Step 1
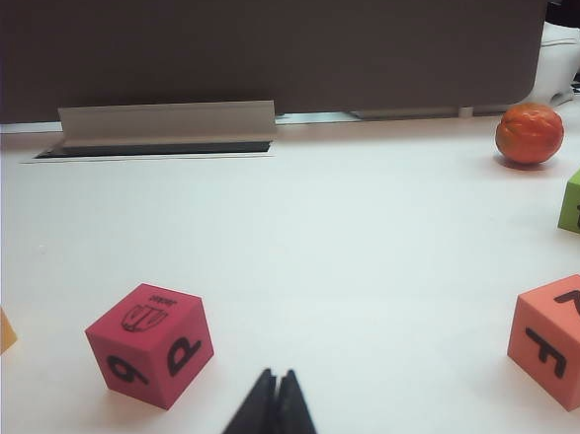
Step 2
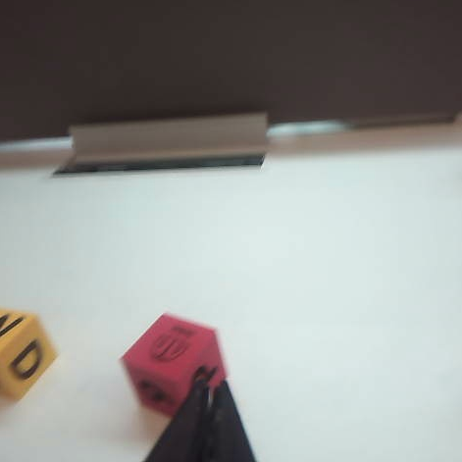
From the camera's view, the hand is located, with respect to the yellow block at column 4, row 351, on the right.
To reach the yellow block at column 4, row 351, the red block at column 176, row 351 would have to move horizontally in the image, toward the left.
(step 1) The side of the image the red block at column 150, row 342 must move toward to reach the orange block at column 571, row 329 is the right.
